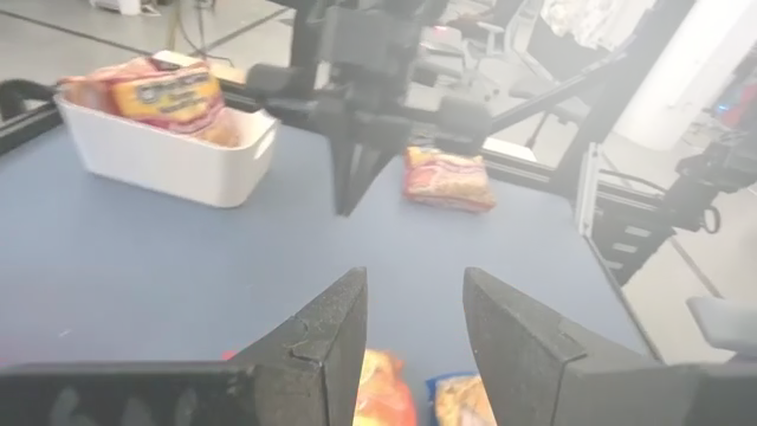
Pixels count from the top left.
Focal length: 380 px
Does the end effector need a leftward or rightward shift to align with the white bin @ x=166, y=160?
left
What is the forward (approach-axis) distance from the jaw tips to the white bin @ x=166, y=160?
about 11.2 in
